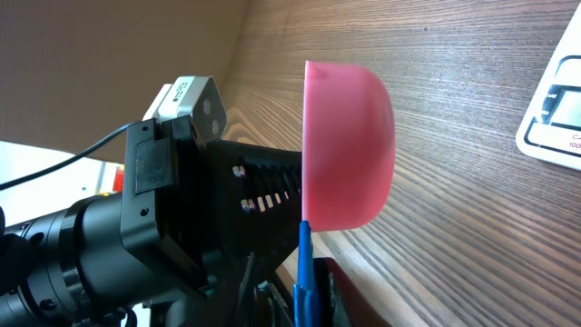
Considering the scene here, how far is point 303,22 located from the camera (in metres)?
0.492

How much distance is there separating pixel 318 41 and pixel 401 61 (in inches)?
6.87

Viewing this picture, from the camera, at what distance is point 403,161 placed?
284 mm

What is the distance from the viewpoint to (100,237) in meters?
0.126

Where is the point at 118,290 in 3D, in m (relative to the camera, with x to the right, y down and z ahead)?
(-0.073, 0.055, 0.126)

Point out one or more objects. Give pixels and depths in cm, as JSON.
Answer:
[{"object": "thin blue strip", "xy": [304, 272], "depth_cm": 8.0}]

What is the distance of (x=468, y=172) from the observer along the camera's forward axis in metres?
0.232

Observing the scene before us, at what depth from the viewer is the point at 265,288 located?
0.395 m

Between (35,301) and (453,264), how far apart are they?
0.260 m

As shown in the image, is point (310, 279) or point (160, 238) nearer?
point (310, 279)

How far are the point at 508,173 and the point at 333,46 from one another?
0.922 ft

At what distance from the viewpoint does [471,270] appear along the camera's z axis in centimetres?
21.8

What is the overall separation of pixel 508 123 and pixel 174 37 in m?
0.694

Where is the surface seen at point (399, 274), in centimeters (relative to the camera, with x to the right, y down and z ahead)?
(10.2, 10.2, 26.6)

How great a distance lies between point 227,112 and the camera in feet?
2.398

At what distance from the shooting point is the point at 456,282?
225mm

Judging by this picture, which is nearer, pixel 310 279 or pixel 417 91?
pixel 310 279

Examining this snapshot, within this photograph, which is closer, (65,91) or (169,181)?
(169,181)
